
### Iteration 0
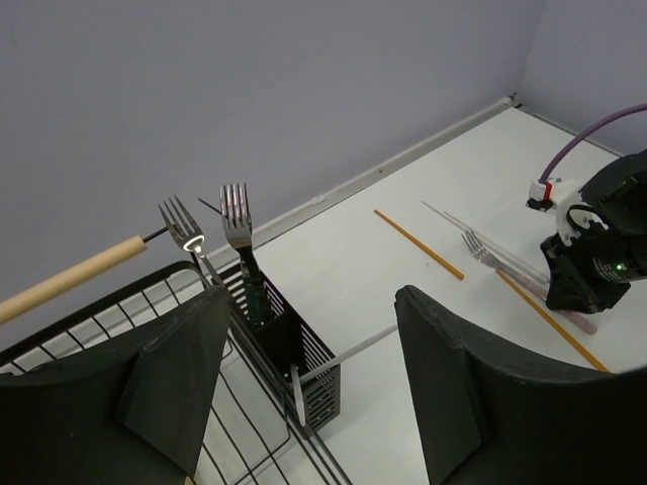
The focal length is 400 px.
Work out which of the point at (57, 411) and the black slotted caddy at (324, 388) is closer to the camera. point at (57, 411)

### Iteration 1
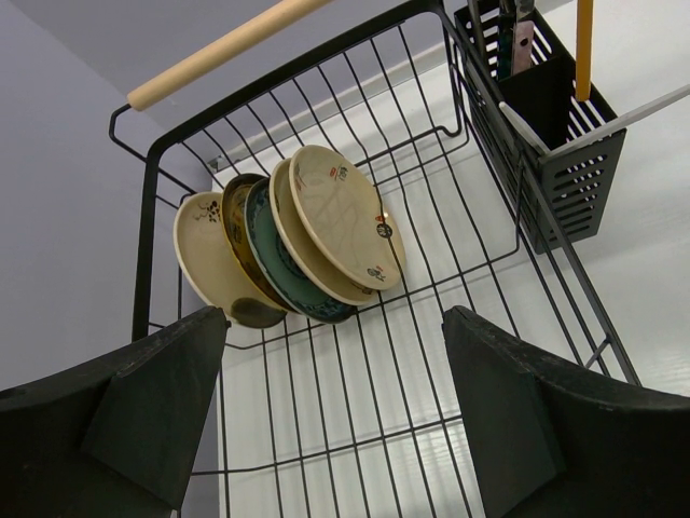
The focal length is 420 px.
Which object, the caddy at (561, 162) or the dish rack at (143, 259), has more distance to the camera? dish rack

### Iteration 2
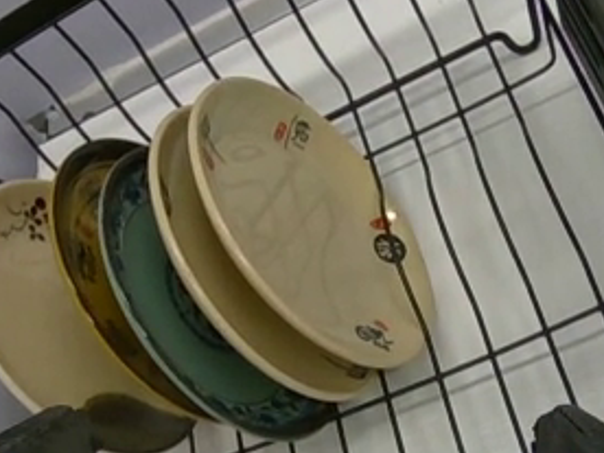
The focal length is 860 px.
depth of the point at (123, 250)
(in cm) 33.9
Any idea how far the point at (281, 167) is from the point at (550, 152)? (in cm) 13.8
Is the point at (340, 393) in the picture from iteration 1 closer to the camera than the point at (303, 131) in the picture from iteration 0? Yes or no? Yes
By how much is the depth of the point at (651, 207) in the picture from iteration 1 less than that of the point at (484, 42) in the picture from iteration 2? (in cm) 12.3
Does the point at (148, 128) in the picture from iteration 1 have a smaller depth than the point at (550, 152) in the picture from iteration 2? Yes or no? No
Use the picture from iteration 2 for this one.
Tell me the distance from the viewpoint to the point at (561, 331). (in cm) 38.9
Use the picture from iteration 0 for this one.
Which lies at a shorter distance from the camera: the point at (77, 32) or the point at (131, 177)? point at (77, 32)
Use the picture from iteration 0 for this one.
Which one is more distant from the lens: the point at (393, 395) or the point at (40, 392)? point at (393, 395)
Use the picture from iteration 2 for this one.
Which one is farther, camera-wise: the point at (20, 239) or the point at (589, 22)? point at (20, 239)
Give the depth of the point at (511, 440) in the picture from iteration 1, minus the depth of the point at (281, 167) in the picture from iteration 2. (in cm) -32.8
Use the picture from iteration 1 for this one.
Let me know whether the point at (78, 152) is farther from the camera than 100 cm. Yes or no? No
